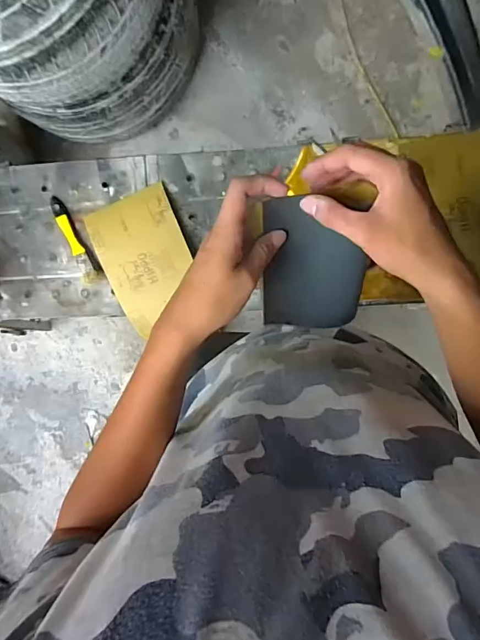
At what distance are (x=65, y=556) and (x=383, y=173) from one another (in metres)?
0.353

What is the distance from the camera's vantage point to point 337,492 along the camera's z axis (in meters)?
0.244

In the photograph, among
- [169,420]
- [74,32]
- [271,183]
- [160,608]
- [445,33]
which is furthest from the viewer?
[74,32]

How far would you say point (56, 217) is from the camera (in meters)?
0.667

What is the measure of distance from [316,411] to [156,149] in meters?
1.201

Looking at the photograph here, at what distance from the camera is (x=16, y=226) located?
0.688 meters

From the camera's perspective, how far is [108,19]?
0.866m

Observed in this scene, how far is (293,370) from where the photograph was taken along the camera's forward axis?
382 millimetres

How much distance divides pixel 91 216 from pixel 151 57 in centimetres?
63.2

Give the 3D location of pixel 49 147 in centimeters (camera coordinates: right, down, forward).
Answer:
(-58.7, -52.9, 129.9)

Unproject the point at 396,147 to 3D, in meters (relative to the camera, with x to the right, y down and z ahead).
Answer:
(0.229, -0.253, 0.619)

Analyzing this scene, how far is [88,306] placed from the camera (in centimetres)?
69.0

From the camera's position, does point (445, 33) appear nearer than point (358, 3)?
Yes

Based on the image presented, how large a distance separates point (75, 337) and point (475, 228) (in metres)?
1.204

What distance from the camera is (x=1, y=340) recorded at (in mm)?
1403

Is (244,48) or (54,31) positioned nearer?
(54,31)

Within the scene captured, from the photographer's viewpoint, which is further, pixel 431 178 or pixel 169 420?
pixel 431 178

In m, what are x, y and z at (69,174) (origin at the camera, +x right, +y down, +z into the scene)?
(-0.271, -0.231, 0.669)

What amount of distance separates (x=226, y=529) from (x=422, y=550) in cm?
9.5

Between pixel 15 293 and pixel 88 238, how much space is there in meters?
0.159

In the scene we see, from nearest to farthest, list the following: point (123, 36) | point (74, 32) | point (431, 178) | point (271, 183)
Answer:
point (271, 183), point (431, 178), point (74, 32), point (123, 36)

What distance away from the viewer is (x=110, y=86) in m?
1.053

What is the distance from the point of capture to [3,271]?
694mm
